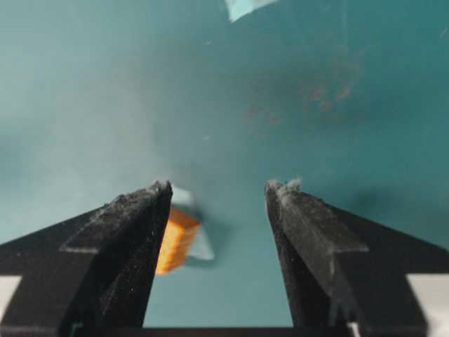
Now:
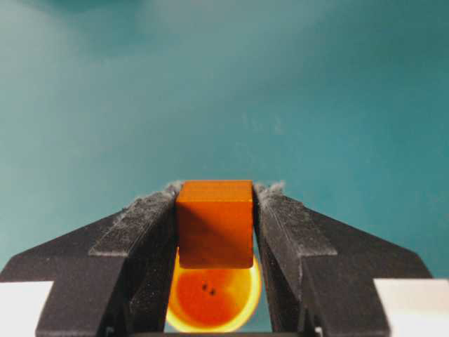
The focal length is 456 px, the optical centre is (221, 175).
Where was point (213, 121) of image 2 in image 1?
out of view
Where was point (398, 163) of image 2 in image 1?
out of view
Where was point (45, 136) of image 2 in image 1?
out of view
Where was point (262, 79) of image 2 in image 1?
out of view
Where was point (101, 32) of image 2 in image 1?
out of view
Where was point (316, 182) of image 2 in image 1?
out of view
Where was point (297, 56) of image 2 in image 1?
out of view
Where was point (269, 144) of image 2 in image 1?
out of view
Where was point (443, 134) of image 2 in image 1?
out of view
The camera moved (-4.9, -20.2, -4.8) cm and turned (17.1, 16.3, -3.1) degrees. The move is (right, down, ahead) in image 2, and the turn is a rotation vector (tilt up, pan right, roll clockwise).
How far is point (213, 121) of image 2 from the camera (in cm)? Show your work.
Same point in image 1: out of view, so can't triangulate
Depth ≈ 34.0 cm
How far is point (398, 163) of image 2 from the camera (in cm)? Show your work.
Same point in image 1: out of view, so can't triangulate
Depth ≈ 32.9 cm
